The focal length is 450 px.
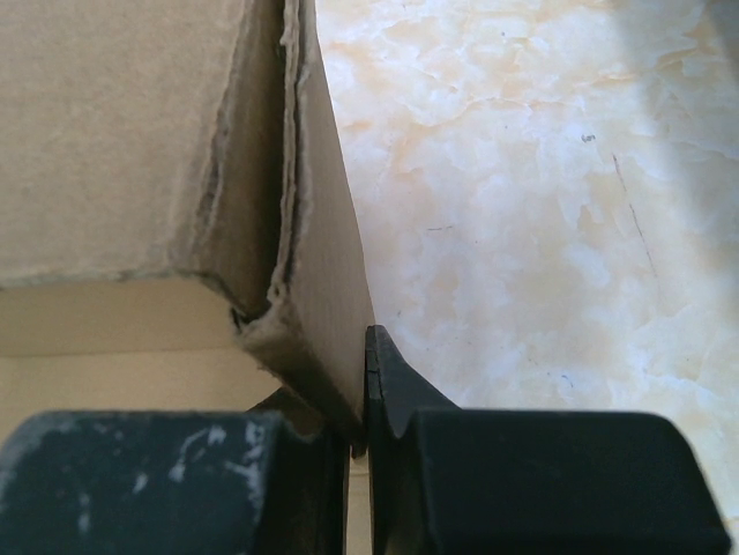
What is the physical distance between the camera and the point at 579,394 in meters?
0.202

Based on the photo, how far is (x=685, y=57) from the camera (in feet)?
0.795

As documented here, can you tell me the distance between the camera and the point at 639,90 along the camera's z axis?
0.240m

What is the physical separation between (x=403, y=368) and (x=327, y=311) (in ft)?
0.115

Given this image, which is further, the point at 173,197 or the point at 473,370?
the point at 473,370

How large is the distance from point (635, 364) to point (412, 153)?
15.1 cm

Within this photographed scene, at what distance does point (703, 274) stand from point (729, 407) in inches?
2.36

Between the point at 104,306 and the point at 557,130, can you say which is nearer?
the point at 104,306

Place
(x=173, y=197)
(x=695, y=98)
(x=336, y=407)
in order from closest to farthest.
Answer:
(x=173, y=197)
(x=336, y=407)
(x=695, y=98)

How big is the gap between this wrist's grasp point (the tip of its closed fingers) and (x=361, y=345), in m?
0.027

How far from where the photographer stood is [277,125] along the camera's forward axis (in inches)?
2.89

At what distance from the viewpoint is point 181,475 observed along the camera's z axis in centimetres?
3.1

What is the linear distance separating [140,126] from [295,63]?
1.10 inches

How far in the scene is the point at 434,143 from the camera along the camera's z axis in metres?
0.247

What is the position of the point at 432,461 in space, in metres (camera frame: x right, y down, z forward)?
(0.005, 0.014, 0.034)

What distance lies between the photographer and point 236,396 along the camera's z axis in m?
0.218

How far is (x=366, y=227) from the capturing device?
0.239 meters

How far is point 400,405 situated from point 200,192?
5.3 cm

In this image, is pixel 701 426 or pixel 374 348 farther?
pixel 701 426

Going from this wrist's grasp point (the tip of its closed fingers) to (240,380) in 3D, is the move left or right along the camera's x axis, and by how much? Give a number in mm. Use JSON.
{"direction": "left", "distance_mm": 59}

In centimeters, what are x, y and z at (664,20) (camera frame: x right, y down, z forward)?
(16.5, -14.6, 25.0)

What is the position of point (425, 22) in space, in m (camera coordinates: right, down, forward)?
(0.034, -0.156, 0.271)

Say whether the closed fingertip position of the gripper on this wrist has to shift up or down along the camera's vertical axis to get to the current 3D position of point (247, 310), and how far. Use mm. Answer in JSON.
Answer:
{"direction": "up", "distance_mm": 17}

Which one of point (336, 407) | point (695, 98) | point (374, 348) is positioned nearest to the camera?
point (336, 407)

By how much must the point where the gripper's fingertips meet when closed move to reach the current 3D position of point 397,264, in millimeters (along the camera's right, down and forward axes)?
(18, -29, 81)

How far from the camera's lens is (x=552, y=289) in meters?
0.217

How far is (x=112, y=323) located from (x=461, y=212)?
17.2 cm
